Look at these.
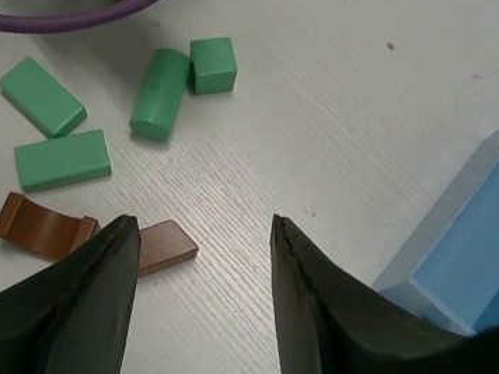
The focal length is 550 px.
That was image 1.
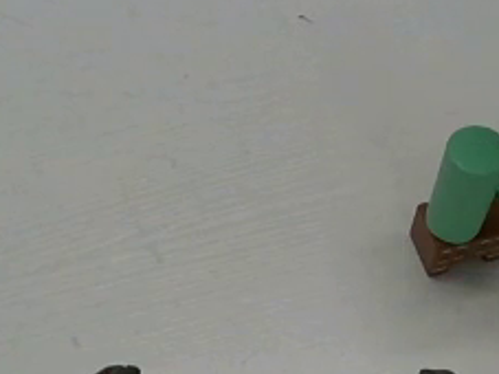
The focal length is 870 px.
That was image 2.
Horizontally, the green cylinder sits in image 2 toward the right.
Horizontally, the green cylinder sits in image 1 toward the left.
